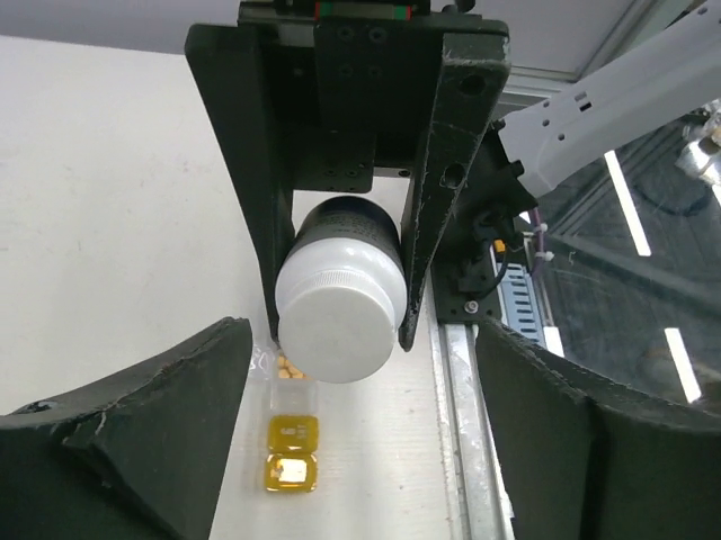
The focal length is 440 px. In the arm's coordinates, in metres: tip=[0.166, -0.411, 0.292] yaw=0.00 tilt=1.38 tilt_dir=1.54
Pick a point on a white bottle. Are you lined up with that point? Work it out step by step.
White bottle: pixel (341, 284)
Where the gripper would land, going straight down: (361, 327)
Error right in the picture ≈ -0.008 m
Error up in the picture ≈ 0.010 m
Picture right, in the arm's axes = (cos(yaw), sin(yaw)) = (cos(0.00), sin(0.00)) = (1.000, 0.000)
Picture up, in the arm's axes = (-sin(yaw), cos(yaw)) = (0.000, 1.000)
Move = error right × picture right + error up × picture up = -0.008 × (1.000, 0.000) + 0.010 × (0.000, 1.000) = (-0.008, 0.010) m
New position = tip + move = (0.166, -0.411) + (-0.008, 0.010) = (0.158, -0.401) m
Length of the move = √((-0.008)² + 0.010²) = 0.013 m
Lined up (within 0.02 m)? 0.013 < 0.02, so yes
